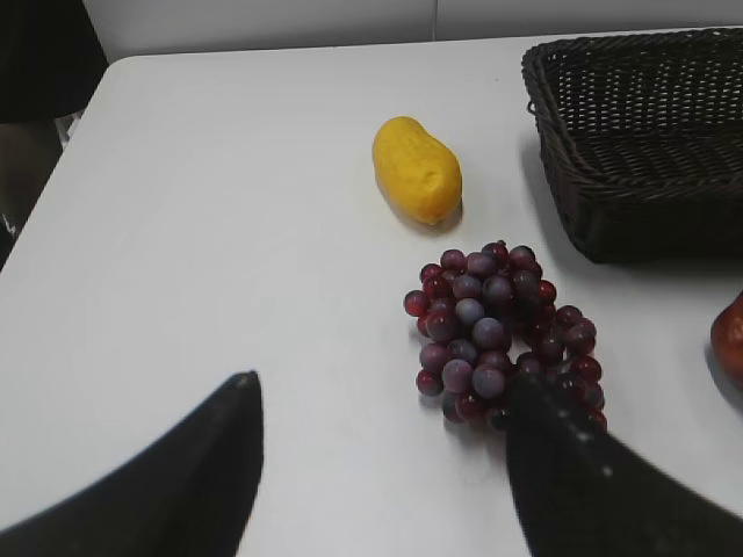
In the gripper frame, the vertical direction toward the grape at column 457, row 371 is down.
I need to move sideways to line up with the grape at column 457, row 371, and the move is 5 centimetres to the right.
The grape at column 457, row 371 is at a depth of 32 centimetres.
